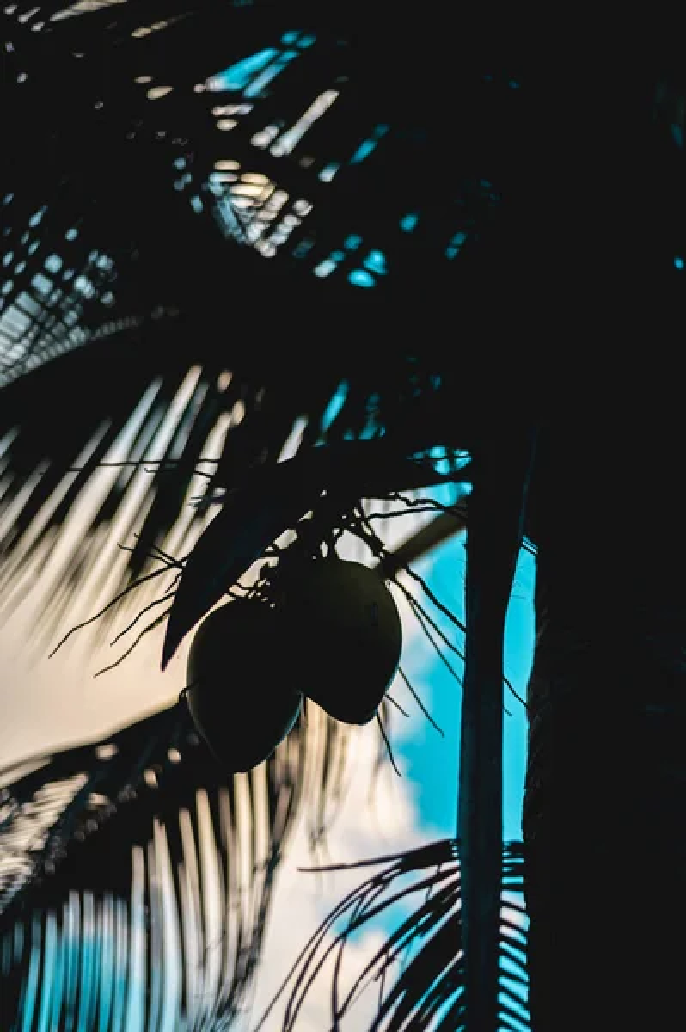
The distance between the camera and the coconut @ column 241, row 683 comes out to two hundred thirty-two centimetres.
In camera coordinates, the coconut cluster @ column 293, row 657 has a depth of two hundred thirty-three centimetres.
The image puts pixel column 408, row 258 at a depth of two hundred sixty-eight centimetres.
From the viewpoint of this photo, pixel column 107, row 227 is three hundred nine centimetres away.
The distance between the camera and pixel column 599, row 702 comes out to two hundred forty-one centimetres.
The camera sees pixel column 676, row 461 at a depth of two hundred forty-one centimetres.
